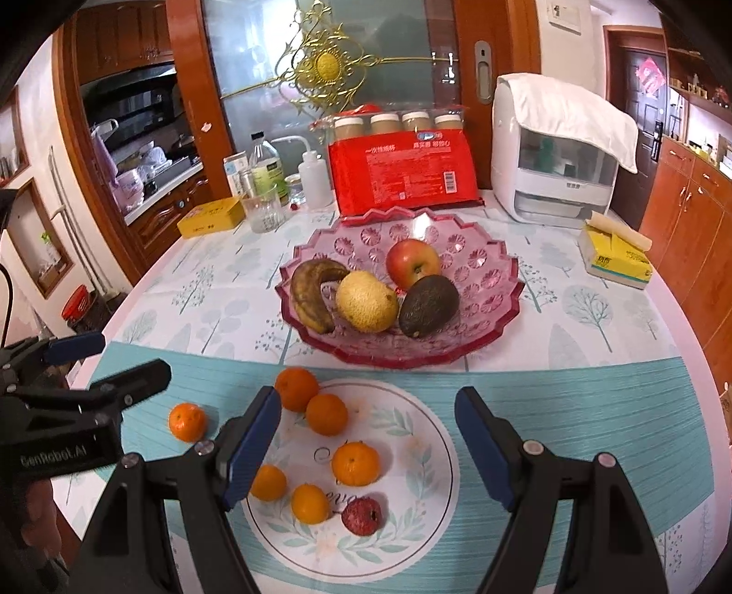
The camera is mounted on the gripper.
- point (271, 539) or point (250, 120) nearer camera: point (271, 539)
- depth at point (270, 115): 594 mm
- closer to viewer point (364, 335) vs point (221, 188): point (364, 335)
